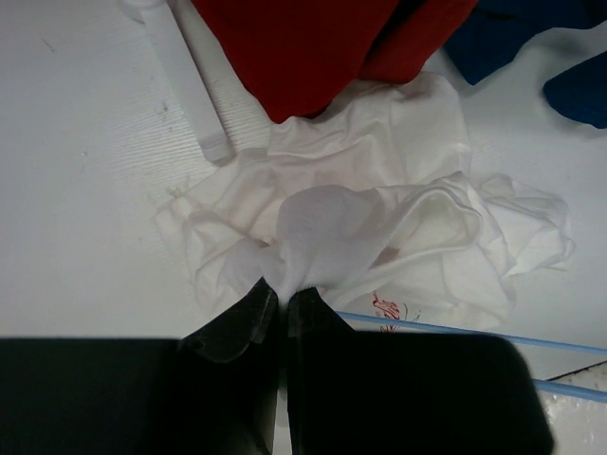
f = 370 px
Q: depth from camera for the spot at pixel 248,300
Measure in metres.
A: The camera sees the spot at pixel 248,300 at a depth of 0.106 m.
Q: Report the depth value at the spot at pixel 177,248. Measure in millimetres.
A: Relative to the camera, the spot at pixel 177,248 sits at a depth of 397 mm.
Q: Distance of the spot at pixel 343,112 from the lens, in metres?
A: From where the picture was taken, the spot at pixel 343,112 is about 0.380 m away.
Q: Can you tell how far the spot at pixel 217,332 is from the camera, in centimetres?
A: Looking through the camera, the spot at pixel 217,332 is about 8.2 cm away.
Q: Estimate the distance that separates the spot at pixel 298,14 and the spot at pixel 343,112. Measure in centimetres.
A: The real-world distance between the spot at pixel 298,14 and the spot at pixel 343,112 is approximately 10.1 cm.
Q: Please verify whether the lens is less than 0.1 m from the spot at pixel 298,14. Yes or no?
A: No.
